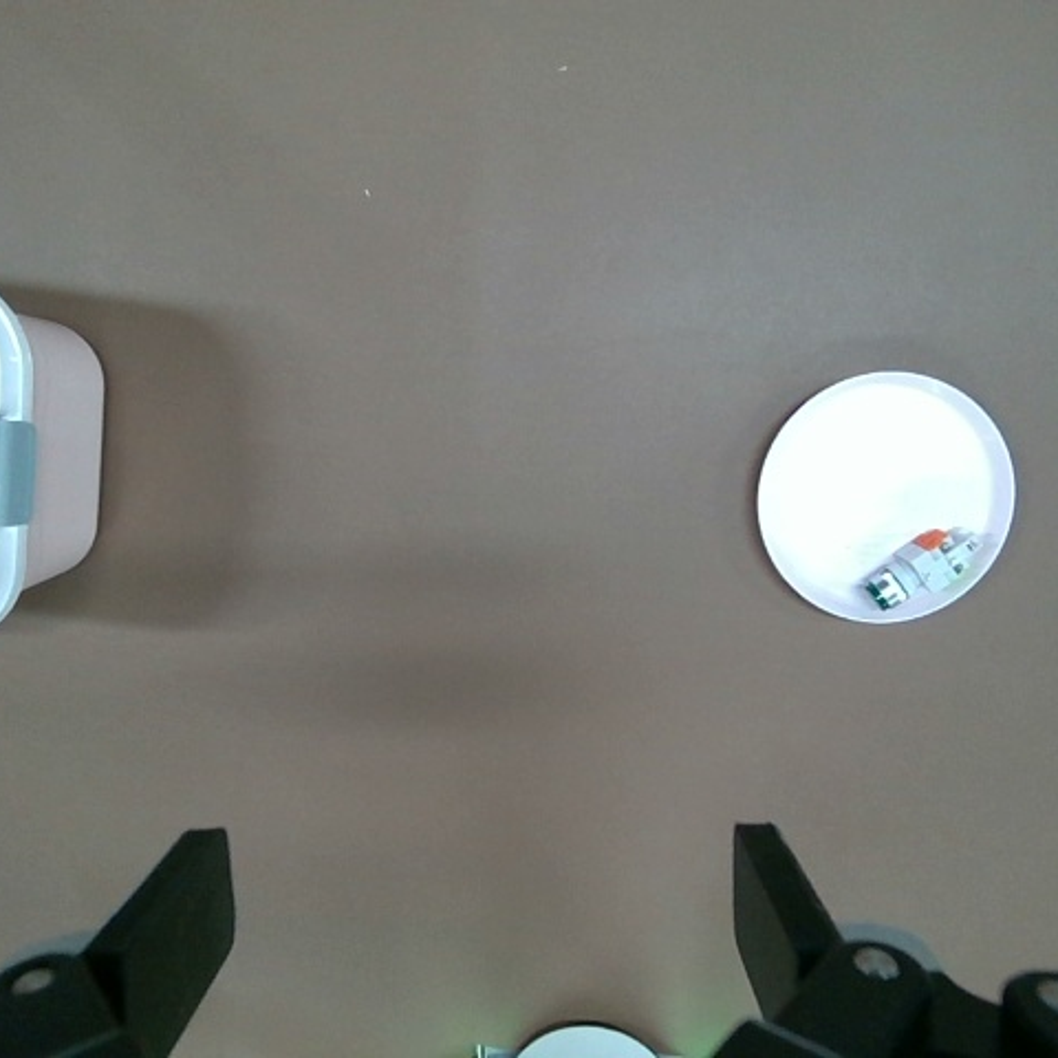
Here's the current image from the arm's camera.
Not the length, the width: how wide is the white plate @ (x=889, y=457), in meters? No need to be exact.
0.18 meters

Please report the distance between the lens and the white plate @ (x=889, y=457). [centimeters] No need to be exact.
63 centimeters

